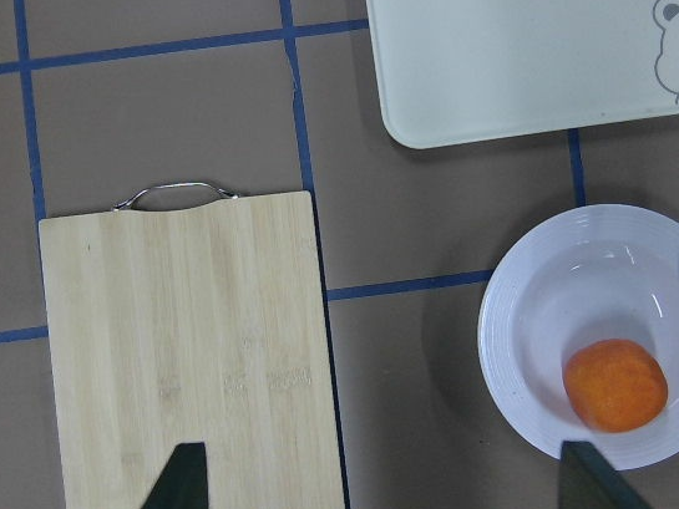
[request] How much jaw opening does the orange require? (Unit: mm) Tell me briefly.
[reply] 73 mm wide.
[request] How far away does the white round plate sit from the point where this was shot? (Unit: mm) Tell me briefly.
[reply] Roughly 503 mm from the viewpoint.
